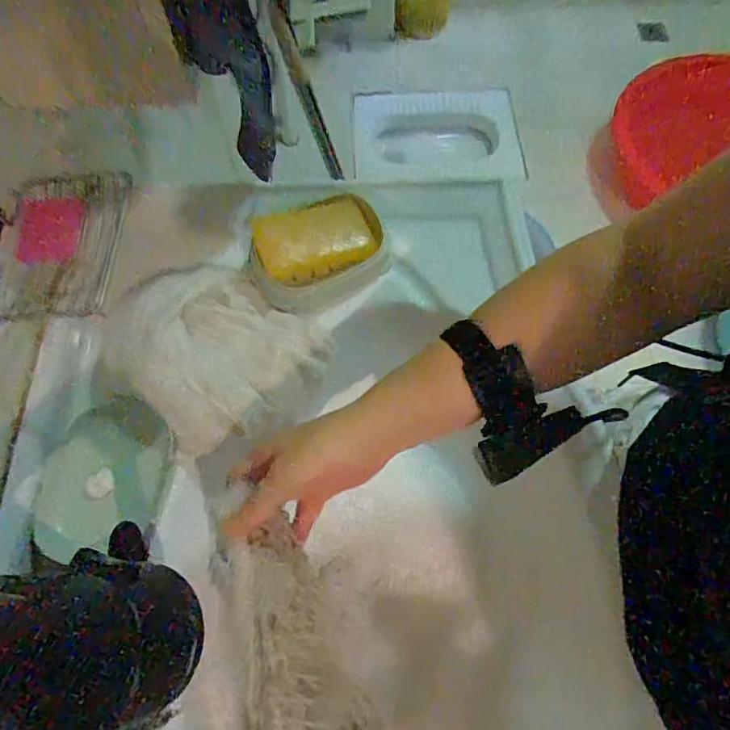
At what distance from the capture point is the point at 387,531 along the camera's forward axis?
0.48m

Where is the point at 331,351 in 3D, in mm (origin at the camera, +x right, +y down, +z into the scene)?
(-31, -12, 477)

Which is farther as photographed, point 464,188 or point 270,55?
point 464,188

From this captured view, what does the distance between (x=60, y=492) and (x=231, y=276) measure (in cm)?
22.2

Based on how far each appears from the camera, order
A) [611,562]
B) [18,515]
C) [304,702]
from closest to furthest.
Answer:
[304,702] → [18,515] → [611,562]

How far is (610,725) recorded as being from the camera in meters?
0.42

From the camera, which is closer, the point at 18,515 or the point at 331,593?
the point at 18,515

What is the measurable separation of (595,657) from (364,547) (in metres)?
0.21

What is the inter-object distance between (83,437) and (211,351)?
0.12 meters

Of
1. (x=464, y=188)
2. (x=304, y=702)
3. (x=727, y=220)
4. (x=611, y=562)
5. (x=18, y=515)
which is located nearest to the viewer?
(x=727, y=220)

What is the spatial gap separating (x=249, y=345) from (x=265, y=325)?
26 mm

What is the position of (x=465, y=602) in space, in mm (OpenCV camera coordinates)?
(90, 214, 470)

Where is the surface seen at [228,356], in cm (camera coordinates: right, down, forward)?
(-11.2, -0.7, 43.0)

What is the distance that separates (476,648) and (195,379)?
0.34 metres

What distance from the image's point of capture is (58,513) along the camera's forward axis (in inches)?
15.87

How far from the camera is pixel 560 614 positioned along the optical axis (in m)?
0.45

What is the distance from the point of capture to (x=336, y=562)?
482mm

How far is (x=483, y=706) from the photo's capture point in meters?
0.44

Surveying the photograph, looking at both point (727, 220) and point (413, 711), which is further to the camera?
point (413, 711)

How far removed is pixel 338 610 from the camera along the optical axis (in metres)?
0.47

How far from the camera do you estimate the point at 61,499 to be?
0.41 meters

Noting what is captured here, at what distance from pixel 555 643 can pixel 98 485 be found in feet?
1.32

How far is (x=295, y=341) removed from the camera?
458mm
